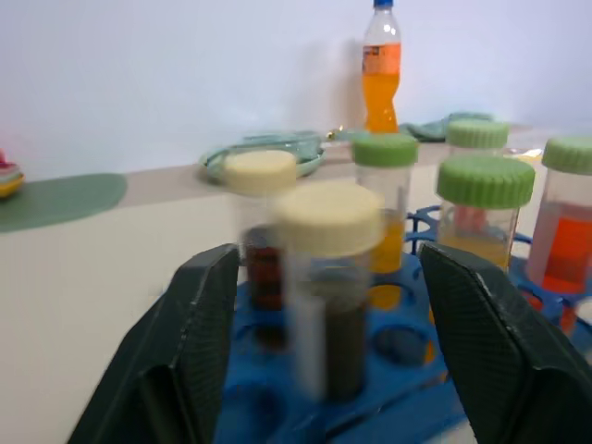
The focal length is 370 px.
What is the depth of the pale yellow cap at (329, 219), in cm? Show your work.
True size ~ 3.1 cm
Opposite edges: (277, 219), (382, 219)
Apparent size = 382 - 277 = 105 px
Distance = focal length * true size / apparent size = 370 * 3.1 / 105 = 10.9 cm
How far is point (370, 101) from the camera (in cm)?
60.2
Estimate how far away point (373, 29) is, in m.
0.58
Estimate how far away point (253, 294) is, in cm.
18.0
